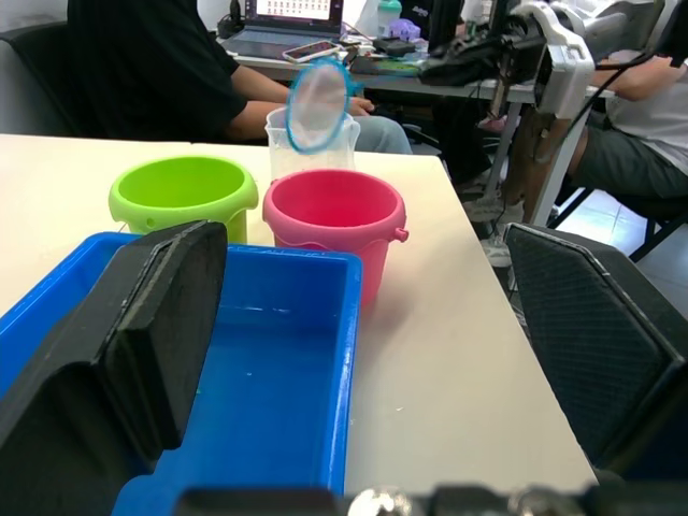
Q1. How far away from the viewer does the spot at 528,280 sit? (Unit: centimetres) Just the number.
A1. 9.0

Q2. Estimate, in the real 3D scene, the distance from the spot at 184,227 to the spot at 466,354. (Unit: centimetres) Just the number.
A2. 29.6

Q3. So how far away from us is the spot at 442,313 in this picture? (Unit: centimetres) Just the number.
A3. 37.1

Q4. Compute the depth of the spot at 543,345 in camera coordinates. (Unit: centimetres) Just the number.
A4. 8.4

Q5. Check if the spot at 184,227 is closer to camera than the spot at 342,368. Yes or no?
A5. Yes

